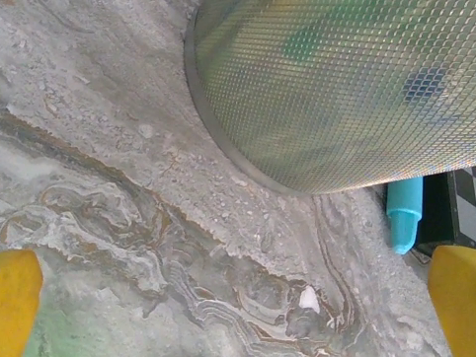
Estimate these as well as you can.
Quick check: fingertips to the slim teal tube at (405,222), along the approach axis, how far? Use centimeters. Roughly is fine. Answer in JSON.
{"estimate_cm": 22}
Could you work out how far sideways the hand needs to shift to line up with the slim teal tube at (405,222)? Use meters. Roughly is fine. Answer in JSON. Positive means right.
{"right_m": 0.17}
